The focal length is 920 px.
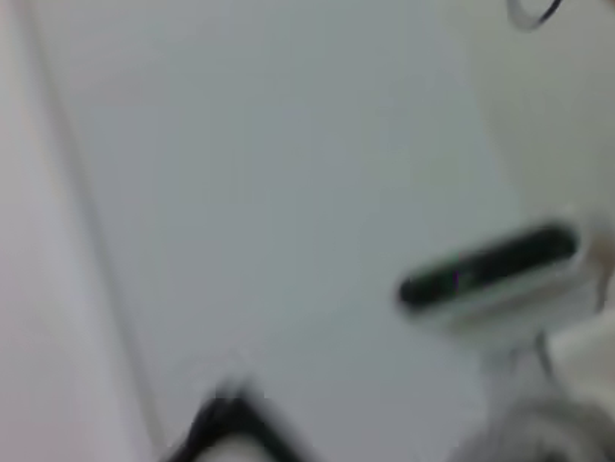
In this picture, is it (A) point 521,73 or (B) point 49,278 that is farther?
(A) point 521,73

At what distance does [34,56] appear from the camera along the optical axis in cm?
87.6

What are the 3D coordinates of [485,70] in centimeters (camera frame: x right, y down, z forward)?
(34.6, -31.3, 177.6)

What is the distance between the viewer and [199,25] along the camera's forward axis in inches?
33.94

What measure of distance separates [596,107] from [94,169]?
1151mm

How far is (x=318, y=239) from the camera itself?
0.83 metres

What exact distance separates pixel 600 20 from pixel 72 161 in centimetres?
123.4

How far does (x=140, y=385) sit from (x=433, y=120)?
36.5 cm

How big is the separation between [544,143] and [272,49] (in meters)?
1.02

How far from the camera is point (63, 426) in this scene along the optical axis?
2.444 feet

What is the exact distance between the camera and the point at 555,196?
1.72 meters

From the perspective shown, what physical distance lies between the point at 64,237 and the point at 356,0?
1.110 ft

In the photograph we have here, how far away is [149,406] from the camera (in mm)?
878

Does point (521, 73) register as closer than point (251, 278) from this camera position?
No

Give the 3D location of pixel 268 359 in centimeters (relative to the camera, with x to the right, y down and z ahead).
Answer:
(-3.5, 11.6, 84.7)

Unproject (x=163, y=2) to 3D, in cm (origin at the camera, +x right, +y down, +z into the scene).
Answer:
(-13.6, -21.6, 87.0)

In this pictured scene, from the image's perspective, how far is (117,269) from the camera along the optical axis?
34.93 inches

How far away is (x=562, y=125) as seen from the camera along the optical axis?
174.2cm

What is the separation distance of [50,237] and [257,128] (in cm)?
20.5

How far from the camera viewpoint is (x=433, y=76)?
811mm
